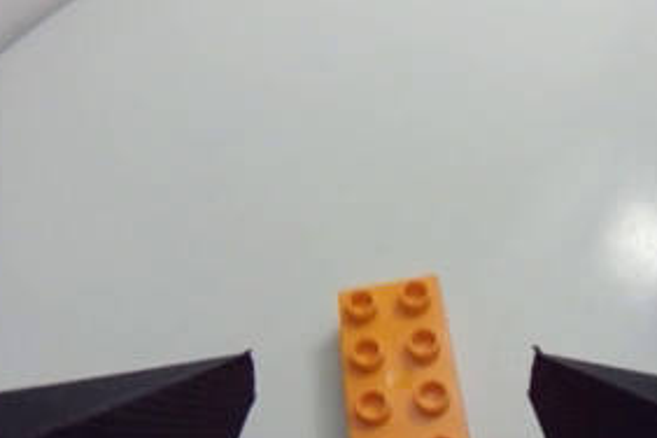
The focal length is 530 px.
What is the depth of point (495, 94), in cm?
23.5
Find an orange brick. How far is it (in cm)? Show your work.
Pixel: (404, 404)
Edges: (345, 399), (457, 380)
Size in pixels = √((457 - 345)² + (399 - 380)²) = 114 px
Real size ≈ 3.1 cm
Depth = focal length · real size / size in pixels = 530 · 3.1 / 114 = 14.4 cm
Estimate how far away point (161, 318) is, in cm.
18.8
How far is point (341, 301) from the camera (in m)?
0.158
